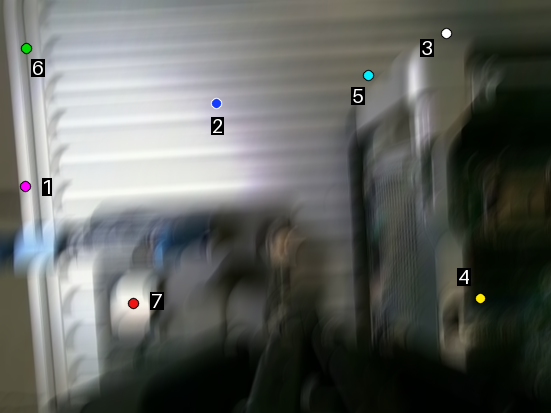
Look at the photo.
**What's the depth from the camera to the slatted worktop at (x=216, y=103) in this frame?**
Around 374 millimeters

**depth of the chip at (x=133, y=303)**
Around 358 millimeters

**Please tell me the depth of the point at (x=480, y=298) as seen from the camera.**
Around 365 millimeters

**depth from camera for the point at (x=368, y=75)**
Around 372 millimeters

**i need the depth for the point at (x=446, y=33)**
Around 369 millimeters

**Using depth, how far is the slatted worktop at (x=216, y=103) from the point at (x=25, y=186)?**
Around 234 millimeters

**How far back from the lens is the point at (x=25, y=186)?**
Around 376 millimeters

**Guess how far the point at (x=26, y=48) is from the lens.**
Around 375 millimeters

